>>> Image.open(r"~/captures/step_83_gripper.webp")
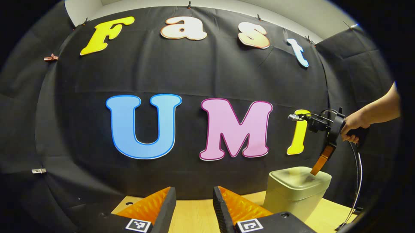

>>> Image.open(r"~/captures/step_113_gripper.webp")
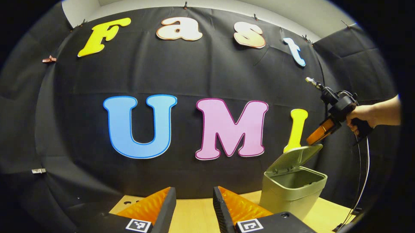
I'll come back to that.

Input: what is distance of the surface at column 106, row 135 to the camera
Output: Approx. 46.1 cm.
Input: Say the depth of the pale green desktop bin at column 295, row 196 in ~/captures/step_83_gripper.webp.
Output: Approx. 26.9 cm.
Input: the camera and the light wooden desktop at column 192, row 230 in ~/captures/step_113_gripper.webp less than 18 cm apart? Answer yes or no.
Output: No.
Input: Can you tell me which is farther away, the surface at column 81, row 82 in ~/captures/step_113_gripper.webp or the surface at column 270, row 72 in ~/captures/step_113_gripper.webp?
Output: The surface at column 270, row 72 in ~/captures/step_113_gripper.webp.
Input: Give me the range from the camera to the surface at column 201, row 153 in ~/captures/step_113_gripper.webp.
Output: Approx. 56.3 cm.
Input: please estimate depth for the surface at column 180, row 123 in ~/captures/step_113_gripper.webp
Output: Approx. 54.1 cm.
